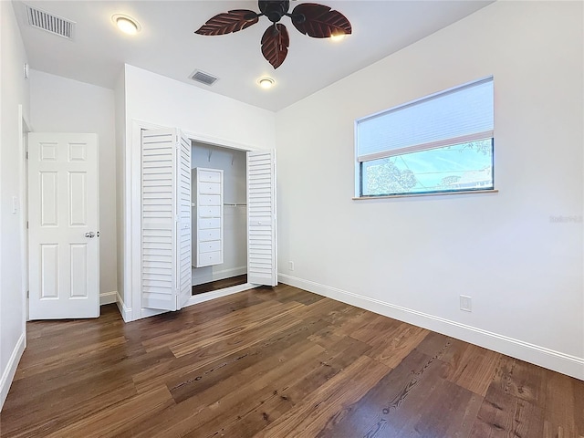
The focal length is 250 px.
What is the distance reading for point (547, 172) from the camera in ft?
5.82

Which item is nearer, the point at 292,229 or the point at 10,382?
the point at 10,382

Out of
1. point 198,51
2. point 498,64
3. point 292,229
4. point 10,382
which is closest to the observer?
point 10,382

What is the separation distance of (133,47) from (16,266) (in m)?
2.17

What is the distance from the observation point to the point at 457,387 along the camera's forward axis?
5.31 ft

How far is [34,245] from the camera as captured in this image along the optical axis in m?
2.61

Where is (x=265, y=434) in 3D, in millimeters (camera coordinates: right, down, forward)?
(-133, 1100, 1276)

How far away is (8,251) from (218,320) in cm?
172

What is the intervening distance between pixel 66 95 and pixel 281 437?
406 cm

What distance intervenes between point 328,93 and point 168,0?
1.94m

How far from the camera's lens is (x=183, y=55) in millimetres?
2570

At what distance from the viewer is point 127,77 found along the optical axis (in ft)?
8.84

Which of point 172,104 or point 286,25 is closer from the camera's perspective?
point 286,25

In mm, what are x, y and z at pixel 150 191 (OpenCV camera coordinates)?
(-1559, -306, 2752)

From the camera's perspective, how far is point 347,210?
304 cm

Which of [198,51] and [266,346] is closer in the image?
[266,346]

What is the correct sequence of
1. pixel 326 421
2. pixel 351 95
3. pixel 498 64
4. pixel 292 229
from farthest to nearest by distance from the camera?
pixel 292 229 → pixel 351 95 → pixel 498 64 → pixel 326 421

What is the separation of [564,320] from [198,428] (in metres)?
2.45

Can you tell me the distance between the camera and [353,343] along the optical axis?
2.16 metres

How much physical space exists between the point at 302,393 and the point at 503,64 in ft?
9.23

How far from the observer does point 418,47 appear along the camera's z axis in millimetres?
2406

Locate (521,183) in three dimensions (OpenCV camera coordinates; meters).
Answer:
(1.72, -0.26, 1.88)

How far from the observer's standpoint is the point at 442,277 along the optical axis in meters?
2.29
